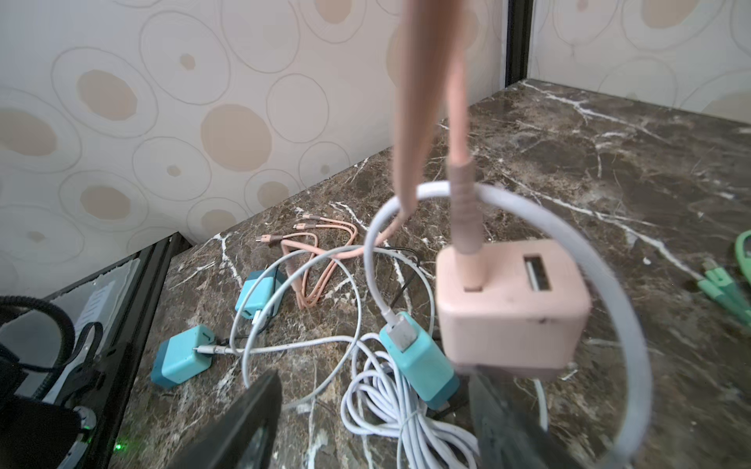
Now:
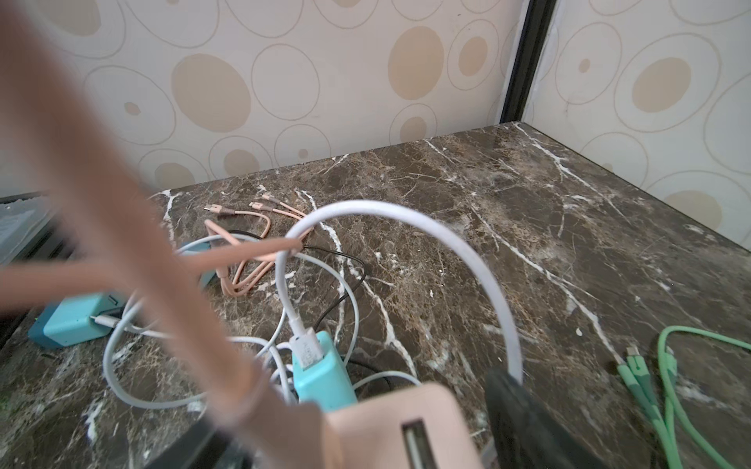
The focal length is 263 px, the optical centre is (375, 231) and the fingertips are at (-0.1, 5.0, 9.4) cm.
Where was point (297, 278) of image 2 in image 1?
[357, 280]
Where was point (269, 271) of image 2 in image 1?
[330, 280]
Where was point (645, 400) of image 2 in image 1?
[736, 307]
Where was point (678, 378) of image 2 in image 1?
out of view
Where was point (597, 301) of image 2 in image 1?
[658, 228]
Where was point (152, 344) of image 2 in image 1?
[249, 366]
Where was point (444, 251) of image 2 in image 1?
[489, 221]
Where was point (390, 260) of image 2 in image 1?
[438, 242]
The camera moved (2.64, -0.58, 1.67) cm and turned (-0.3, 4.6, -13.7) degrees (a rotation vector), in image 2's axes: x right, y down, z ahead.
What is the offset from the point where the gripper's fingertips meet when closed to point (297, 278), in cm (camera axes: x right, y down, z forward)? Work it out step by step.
Match in image 1: (357, 280)
Lens distortion: small
Without the rotation = (357, 280) rotated by (0.3, -4.6, 13.7) degrees = (325, 271)
Shift in x = 325 - 297 = 28 px
Pixels from centre = 325 - 375 = -50 px
Depth = (focal length * move right - pixels from centre * move ahead) / shift = (263 * 2.64 - (-50) * 1.67) / 28 = (694.32 - (-83.5)) / 28 = 777.82 / 28 = 27.8 cm
Right of the camera: about -8.2 cm
Down from the camera: about 4.7 cm
Offset = (right, down, depth) - fingertips = (-8.2, 4.7, 27.8) - (-0.1, 5.0, 9.4) = (-8.1, -0.3, 18.4) cm
Between the fingers? no
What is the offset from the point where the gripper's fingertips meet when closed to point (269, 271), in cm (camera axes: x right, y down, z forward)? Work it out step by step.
Match in image 1: (330, 280)
Lens distortion: small
Without the rotation = (330, 280) rotated by (0.3, -4.6, 13.7) degrees = (298, 265)
Shift in x = 298 - 269 = 29 px
Pixels from centre = 298 - 375 = -77 px
Depth = (focal length * move right - pixels from centre * move ahead) / shift = (263 * 2.64 - (-77) * 1.67) / 29 = (694.32 - (-128.59)) / 29 = 822.91 / 29 = 28.4 cm
Right of the camera: about -11.4 cm
Down from the camera: about 4.1 cm
Offset = (right, down, depth) - fingertips = (-11.4, 4.1, 28.4) - (-0.1, 5.0, 9.4) = (-11.3, -0.9, 19.0) cm
Between the fingers? no
